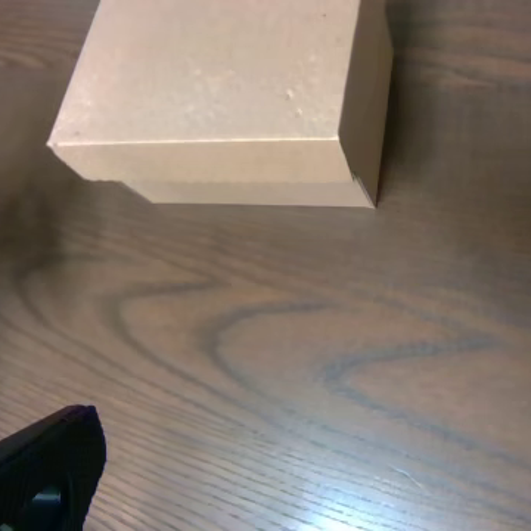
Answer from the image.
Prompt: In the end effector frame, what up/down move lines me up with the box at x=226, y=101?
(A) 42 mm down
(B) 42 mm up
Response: B

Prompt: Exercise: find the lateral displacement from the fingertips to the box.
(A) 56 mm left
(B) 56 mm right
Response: A

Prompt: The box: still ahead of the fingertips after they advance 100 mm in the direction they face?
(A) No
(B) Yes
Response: B

